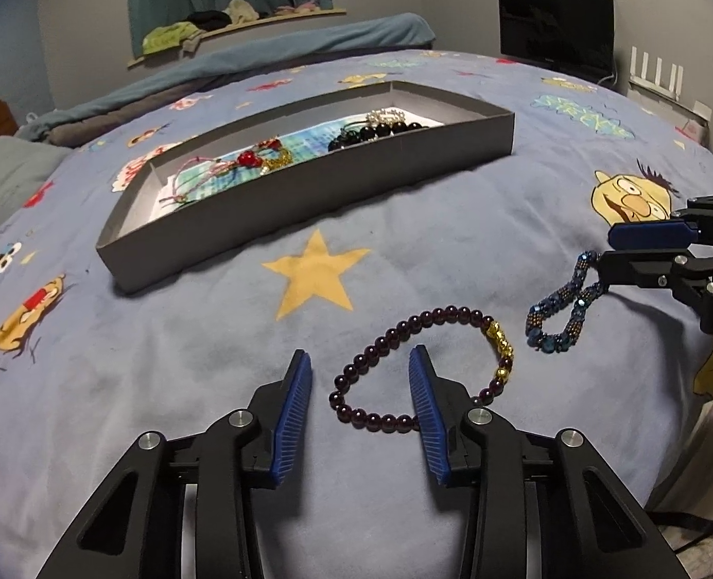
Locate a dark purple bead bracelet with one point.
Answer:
(393, 337)

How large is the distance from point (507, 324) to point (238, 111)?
575mm

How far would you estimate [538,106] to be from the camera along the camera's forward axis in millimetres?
319

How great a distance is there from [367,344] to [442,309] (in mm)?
37

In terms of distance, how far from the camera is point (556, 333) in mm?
121

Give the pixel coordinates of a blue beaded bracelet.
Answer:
[562,308]

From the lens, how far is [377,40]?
0.990 meters

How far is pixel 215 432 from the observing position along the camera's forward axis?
0.071 meters

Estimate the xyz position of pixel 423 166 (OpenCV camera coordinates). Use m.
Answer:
(0.043, -0.078, 0.187)

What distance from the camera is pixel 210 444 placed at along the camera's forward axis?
0.219 feet

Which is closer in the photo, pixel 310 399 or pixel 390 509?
pixel 390 509

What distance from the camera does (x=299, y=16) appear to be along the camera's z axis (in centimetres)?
164.1

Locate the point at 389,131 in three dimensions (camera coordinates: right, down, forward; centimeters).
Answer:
(3.0, -14.3, 26.0)

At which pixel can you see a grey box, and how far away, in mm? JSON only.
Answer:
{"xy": [310, 193], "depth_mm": 168}

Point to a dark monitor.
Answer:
(557, 28)

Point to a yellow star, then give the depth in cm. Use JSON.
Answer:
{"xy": [315, 275], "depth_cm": 15.0}

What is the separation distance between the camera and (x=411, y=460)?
0.097 m

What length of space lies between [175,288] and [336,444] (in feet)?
0.380

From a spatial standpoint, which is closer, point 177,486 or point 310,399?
point 177,486

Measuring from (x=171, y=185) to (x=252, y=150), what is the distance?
9.5cm

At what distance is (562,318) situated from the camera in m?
0.126
